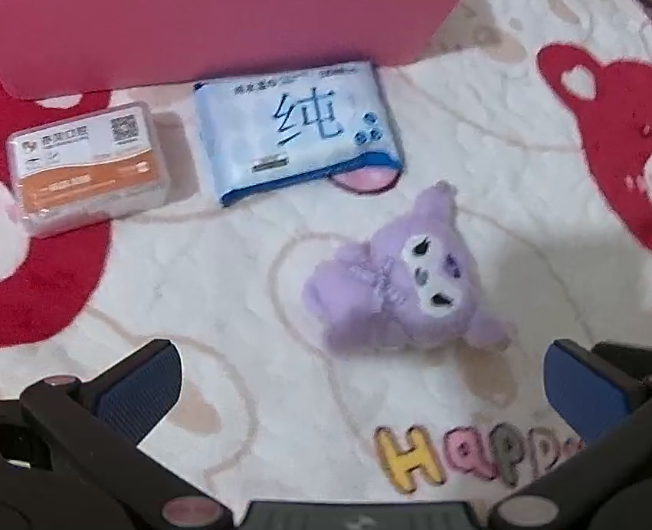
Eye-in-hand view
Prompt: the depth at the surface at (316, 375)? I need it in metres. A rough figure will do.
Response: 0.32m

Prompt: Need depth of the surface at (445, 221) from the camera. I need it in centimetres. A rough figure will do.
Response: 34cm

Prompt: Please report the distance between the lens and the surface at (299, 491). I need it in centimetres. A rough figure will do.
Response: 30cm

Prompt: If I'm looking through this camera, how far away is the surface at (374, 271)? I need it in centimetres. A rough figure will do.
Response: 31cm

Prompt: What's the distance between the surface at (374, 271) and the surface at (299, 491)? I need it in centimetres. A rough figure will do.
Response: 13cm

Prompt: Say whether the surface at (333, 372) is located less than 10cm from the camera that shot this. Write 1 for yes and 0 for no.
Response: 0

